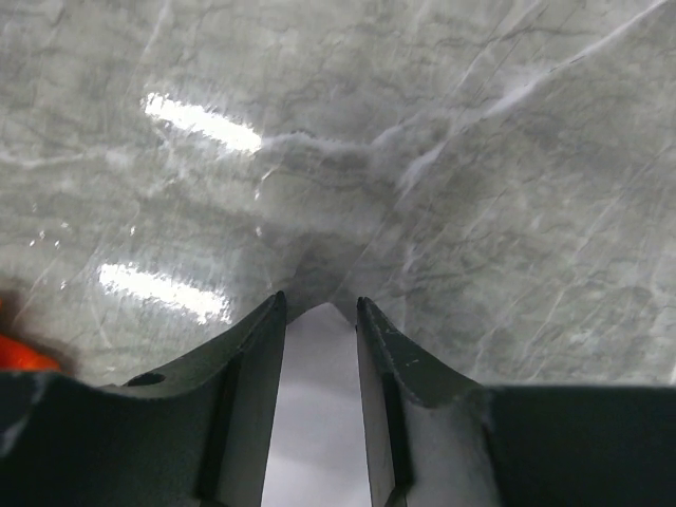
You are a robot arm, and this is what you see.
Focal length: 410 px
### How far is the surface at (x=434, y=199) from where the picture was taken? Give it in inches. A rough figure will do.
roughly 6 inches

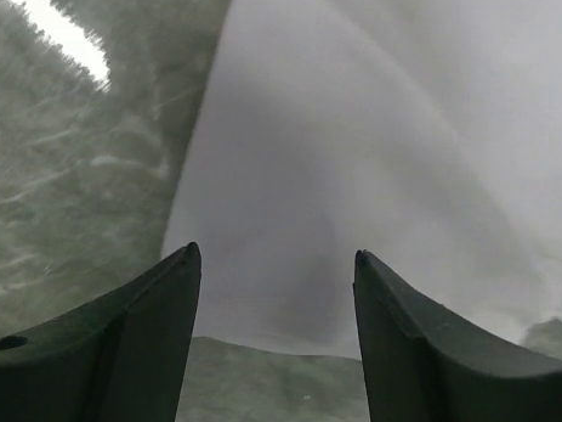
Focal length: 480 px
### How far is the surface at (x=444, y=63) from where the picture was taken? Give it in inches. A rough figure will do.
roughly 6 inches

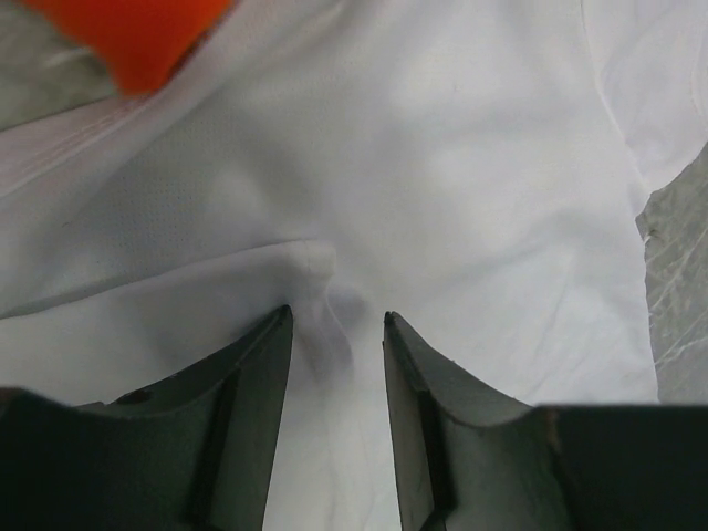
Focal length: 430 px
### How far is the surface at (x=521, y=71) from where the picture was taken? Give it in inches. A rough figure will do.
roughly 7 inches

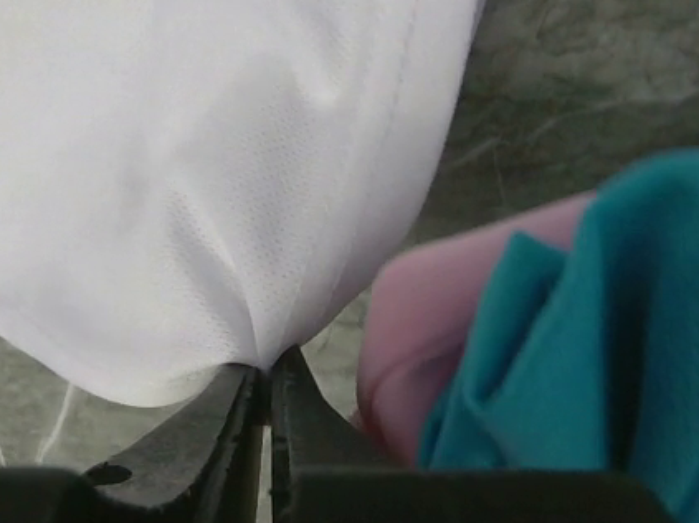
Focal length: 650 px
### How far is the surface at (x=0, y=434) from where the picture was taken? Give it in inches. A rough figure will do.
roughly 10 inches

